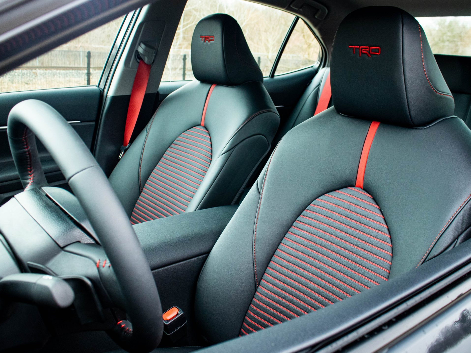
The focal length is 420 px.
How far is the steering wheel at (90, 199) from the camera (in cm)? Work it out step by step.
Opposite edges: (17, 103), (160, 341)
Real size ≈ 40.0 cm
Size in pixels = √((160 − 17)² + (341 − 103)²) = 278 px
Distance = focal length × real size ÷ size in pixels = 420 × 40.0 ÷ 278 = 60.4 cm
